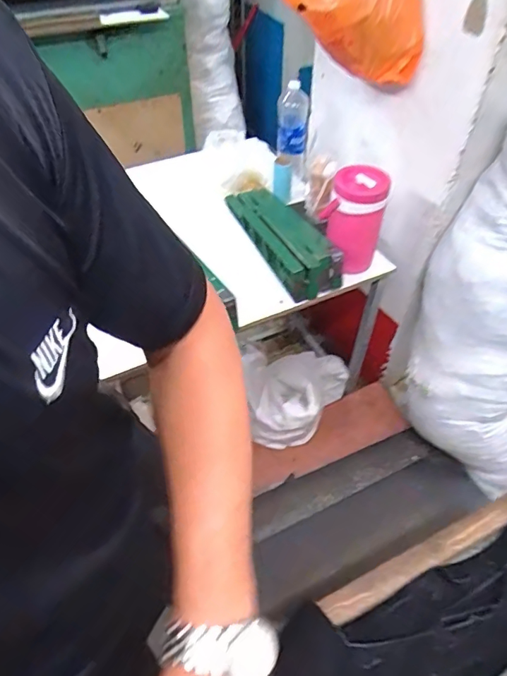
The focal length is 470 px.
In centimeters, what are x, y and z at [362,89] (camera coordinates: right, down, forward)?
(33.3, -76.1, 143.5)

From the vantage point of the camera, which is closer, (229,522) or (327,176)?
(229,522)

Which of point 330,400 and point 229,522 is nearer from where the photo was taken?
point 229,522

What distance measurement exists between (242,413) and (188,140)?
243.0cm

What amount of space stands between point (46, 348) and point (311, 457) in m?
1.511

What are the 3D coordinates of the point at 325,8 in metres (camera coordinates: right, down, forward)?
(0.158, -0.726, 1.035)

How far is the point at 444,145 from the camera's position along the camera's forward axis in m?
1.202

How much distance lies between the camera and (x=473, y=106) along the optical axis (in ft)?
3.573

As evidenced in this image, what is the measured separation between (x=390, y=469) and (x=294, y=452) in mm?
331

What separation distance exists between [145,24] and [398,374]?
6.057ft

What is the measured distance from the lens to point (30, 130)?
0.224m

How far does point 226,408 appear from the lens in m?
0.385

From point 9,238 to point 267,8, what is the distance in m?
2.794

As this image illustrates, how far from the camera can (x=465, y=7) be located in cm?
103.1

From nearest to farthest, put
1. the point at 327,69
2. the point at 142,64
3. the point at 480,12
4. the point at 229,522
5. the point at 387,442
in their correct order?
the point at 229,522 < the point at 480,12 < the point at 327,69 < the point at 387,442 < the point at 142,64

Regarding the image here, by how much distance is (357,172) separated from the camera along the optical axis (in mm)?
1168

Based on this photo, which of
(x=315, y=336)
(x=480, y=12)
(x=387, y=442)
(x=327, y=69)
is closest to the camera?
(x=480, y=12)

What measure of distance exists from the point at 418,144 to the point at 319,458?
104.4 cm

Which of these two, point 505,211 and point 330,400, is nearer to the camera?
point 505,211

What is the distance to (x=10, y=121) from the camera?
0.214 metres

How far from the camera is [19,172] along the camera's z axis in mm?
217

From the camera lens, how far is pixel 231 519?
0.353 metres

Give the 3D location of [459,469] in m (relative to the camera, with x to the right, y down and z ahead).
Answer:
(0.666, 0.426, 1.520)
